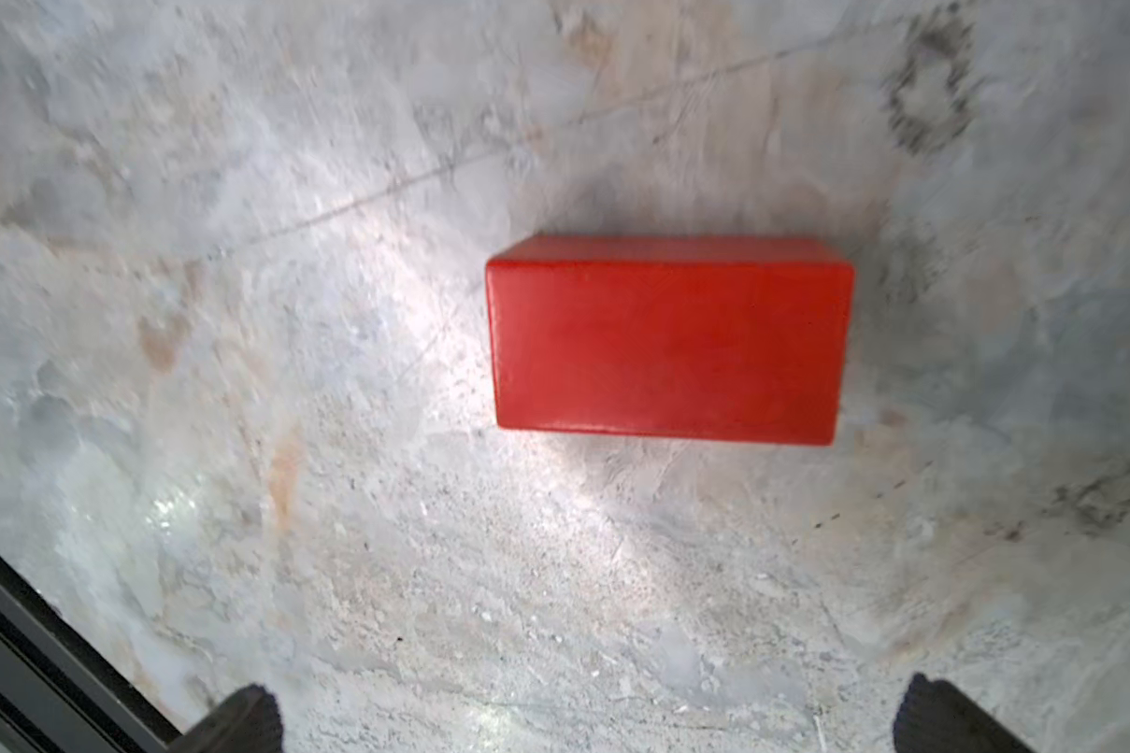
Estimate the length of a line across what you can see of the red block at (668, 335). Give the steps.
Actual size: about 6.0 cm
Opposite edges: (488, 327), (847, 343)
Apparent size = sqrt((847 - 488)^2 + (343 - 327)^2) = 359 px
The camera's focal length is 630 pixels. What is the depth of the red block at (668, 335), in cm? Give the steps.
Depth = focal length * actual size / apparent size = 630 * 6.0 / 359 = 10.5 cm
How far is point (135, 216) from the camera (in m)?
0.144
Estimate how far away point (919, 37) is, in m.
0.113
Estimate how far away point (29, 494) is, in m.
0.175
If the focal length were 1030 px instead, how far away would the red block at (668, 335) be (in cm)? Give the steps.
Depth = focal length * actual size / apparent size = 1030 * 6.0 / 359 = 17.2 cm
